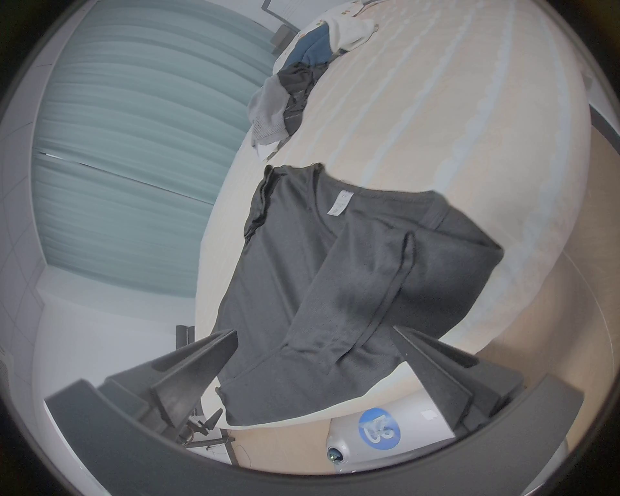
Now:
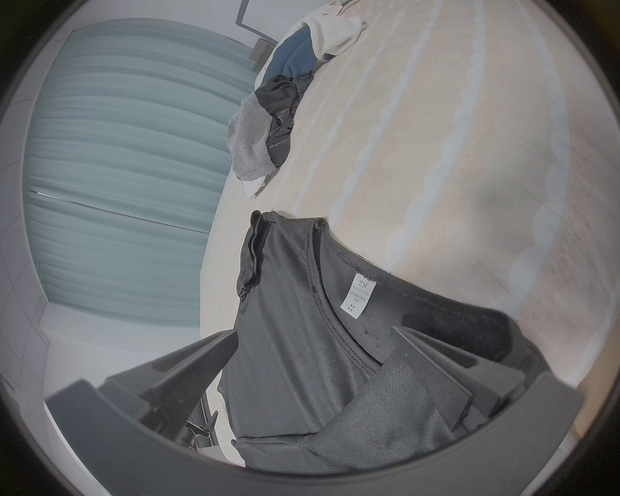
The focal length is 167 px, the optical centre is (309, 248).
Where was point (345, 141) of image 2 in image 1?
[344, 114]
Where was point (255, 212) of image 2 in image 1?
[268, 166]
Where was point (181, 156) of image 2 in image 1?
[194, 128]
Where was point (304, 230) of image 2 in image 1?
[307, 171]
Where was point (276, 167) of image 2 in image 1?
[289, 135]
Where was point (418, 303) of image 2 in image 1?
[378, 199]
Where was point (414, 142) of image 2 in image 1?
[386, 112]
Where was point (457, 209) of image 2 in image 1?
[405, 145]
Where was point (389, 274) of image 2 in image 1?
[363, 188]
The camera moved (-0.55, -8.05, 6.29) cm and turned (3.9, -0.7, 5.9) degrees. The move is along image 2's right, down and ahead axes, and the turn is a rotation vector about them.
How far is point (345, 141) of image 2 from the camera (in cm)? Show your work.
In image 1: (344, 114)
Lens distortion: too large to triangulate
Depth by eye ≈ 17.9 cm
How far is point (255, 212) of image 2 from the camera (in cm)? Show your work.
In image 1: (268, 166)
Lens distortion: too large to triangulate
Depth by eye ≈ 28.1 cm
